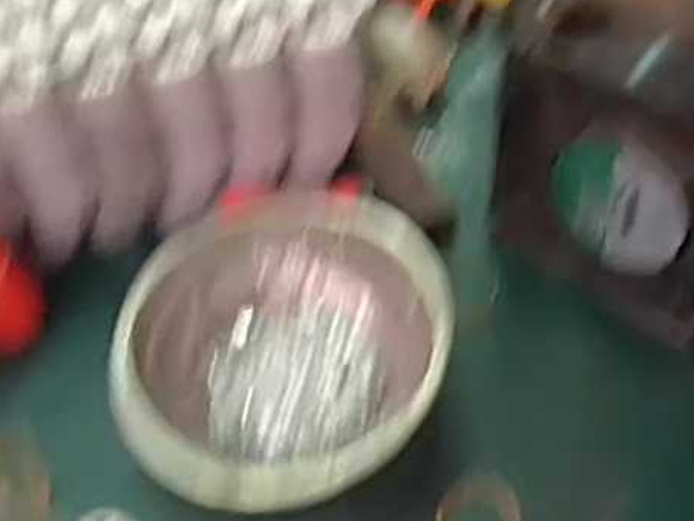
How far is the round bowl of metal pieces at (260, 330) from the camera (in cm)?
37.0
